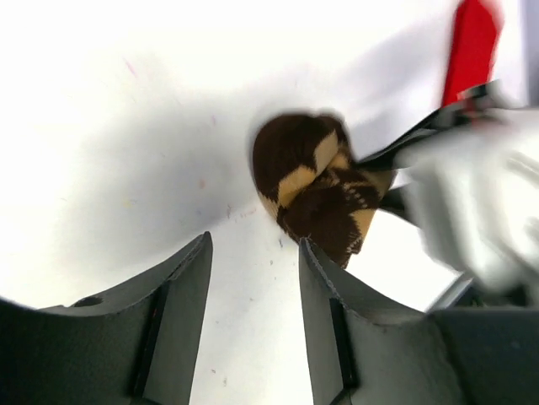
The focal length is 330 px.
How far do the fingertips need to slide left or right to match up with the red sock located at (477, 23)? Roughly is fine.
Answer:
Measured sideways from the fingers, the position of the red sock located at (477, 23) is 24 centimetres right.
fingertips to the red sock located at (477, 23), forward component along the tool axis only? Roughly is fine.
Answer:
Along the gripper's pointing direction, the red sock located at (477, 23) lies ahead of the fingertips by 32 centimetres.
